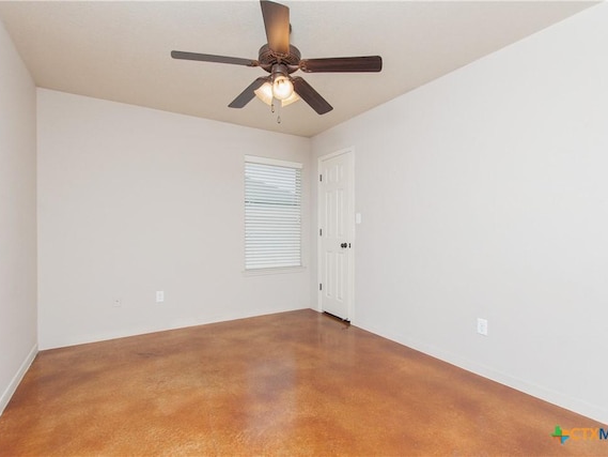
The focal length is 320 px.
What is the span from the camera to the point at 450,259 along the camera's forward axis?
114 inches

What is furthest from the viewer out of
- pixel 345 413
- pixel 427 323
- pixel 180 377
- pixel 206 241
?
pixel 206 241

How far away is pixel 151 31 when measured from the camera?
2.23 meters

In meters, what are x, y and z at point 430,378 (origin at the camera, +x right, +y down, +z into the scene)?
(0.99, 1.18, 2.57)

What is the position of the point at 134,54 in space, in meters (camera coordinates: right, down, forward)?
(-1.33, -1.36, 2.52)

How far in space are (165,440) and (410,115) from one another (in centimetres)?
329

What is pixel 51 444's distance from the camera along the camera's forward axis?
1748mm

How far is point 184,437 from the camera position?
182cm

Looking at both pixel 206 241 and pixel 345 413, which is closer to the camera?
pixel 345 413

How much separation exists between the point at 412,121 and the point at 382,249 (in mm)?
1357

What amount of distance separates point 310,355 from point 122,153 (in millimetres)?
2897

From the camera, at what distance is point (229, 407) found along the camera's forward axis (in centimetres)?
213

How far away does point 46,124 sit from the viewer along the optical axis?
10.3ft

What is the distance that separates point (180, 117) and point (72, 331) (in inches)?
101

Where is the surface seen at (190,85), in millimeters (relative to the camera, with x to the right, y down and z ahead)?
(-1071, -1352, 3056)

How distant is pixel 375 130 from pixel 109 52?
2.60 m

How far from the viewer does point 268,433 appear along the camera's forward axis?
1.85m

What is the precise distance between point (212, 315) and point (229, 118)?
7.99ft

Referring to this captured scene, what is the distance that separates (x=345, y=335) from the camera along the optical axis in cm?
359

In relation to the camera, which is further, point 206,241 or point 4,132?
point 206,241

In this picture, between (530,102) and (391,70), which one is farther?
(391,70)

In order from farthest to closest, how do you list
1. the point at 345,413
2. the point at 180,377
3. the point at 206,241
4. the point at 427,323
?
the point at 206,241
the point at 427,323
the point at 180,377
the point at 345,413

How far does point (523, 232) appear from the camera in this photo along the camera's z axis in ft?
7.83
